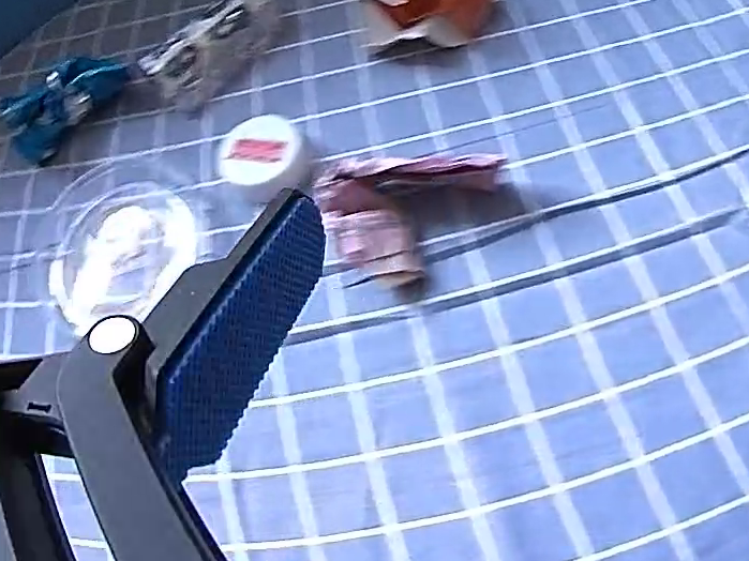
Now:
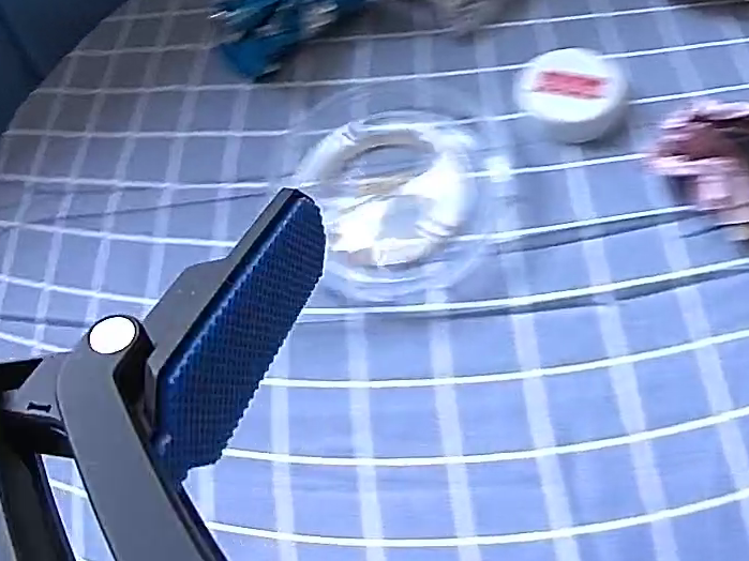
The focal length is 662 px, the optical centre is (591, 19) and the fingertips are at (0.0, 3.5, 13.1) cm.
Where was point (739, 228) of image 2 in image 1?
[386, 278]
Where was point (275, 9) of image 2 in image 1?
[43, 102]
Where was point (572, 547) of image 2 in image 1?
out of view
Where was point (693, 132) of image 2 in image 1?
[339, 189]
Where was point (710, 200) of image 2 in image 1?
[349, 254]
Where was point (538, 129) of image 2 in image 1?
[234, 192]
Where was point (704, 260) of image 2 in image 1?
[360, 308]
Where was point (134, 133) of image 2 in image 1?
out of view
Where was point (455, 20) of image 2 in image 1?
[182, 97]
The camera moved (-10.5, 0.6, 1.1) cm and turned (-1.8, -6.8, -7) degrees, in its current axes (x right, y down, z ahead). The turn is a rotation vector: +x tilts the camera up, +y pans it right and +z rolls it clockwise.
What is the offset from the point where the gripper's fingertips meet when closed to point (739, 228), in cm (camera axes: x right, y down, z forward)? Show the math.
Match in image 1: (386, 278)
Lens distortion: too large to triangulate
Depth: about 20.8 cm
Right of the camera: about 4.9 cm
Down from the camera: about 6.9 cm
From the fingertips = (right, down, depth) - fingertips = (4.9, 6.9, 20.8) - (0.0, 3.5, 13.1) = (4.9, 3.4, 7.7) cm
Is that point where the fingertips would close? no
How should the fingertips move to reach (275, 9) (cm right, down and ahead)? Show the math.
Match in image 1: (43, 102)
Lens distortion: too large to triangulate
Depth: about 25.6 cm
Right of the camera: about -13.3 cm
Down from the camera: about -0.5 cm
From the fingertips = (right, down, depth) - fingertips = (-13.3, -0.5, 25.6) - (0.0, 3.5, 13.1) = (-13.3, -4.0, 12.5) cm
Is that point where the fingertips would close? no
